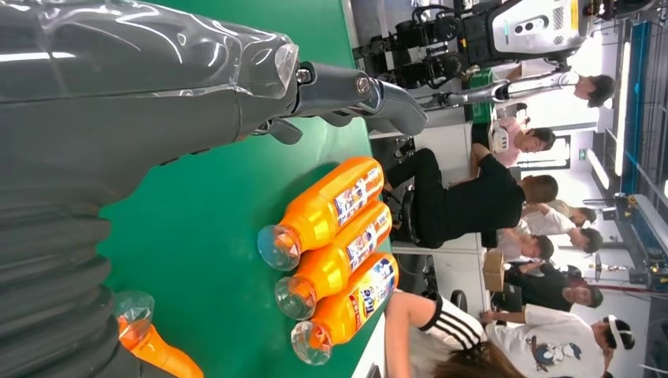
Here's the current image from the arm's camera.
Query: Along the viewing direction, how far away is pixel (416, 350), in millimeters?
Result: It's roughly 963 mm from the lens.
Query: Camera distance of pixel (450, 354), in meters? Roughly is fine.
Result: Around 0.95 m.
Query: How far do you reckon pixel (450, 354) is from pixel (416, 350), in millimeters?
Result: Roughly 93 mm in a straight line.
